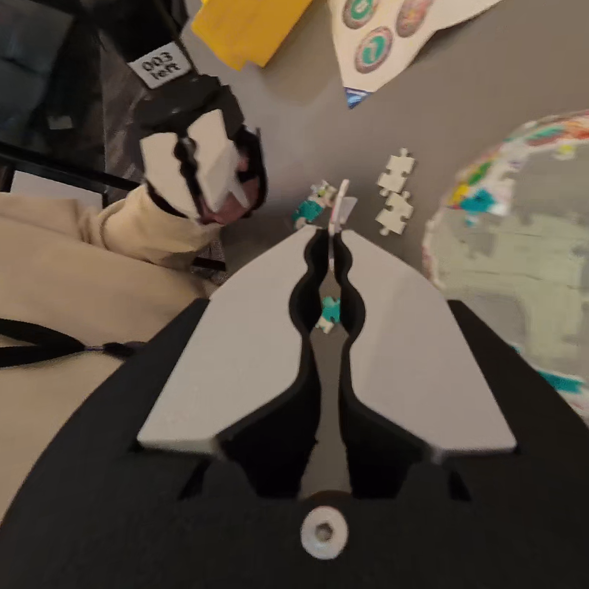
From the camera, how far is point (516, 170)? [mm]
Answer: 130 mm
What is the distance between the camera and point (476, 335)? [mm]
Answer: 82 mm
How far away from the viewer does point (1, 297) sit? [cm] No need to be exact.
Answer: 36 cm
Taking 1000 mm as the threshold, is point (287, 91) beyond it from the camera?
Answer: No
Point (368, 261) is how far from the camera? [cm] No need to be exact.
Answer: 11 cm
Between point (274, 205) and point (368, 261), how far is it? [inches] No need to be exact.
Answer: 14 in
